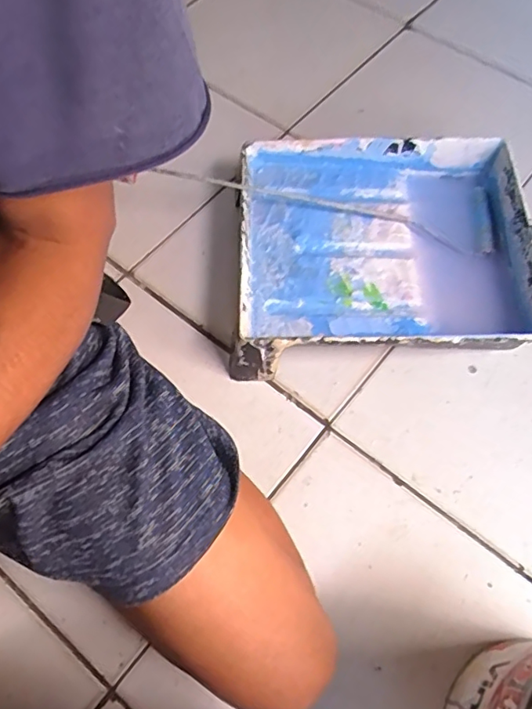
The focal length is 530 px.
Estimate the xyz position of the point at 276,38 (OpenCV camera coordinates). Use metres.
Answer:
(0.018, -0.535, 0.915)

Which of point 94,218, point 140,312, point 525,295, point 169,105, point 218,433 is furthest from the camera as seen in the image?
point 140,312

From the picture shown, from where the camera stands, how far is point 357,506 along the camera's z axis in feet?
1.786

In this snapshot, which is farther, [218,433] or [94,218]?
[218,433]

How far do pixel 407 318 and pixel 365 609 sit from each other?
31.2cm

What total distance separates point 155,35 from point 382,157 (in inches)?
19.90

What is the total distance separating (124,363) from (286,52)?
71.2cm

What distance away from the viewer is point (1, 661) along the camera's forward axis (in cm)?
49.7

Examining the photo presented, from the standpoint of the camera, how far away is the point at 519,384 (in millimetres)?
590

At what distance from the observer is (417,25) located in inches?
32.59

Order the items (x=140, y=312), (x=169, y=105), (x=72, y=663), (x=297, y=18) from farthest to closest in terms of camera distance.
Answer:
(x=297, y=18)
(x=140, y=312)
(x=72, y=663)
(x=169, y=105)

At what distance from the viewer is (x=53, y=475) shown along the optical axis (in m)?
0.361

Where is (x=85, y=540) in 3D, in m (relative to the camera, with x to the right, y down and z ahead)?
(-0.126, 0.131, 0.379)

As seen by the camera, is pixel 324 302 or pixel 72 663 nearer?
pixel 72 663

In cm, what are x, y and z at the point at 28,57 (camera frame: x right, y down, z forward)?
(-9.0, -11.2, 20.8)

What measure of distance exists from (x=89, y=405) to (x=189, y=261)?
13.93 inches

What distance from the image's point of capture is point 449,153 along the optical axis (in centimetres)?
69.1

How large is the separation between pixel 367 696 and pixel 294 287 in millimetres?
412

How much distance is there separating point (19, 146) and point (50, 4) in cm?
6.3

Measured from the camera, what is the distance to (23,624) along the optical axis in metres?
0.509

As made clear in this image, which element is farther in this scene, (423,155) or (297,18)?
(297,18)

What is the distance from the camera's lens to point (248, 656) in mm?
385

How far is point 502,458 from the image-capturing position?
56.1 cm
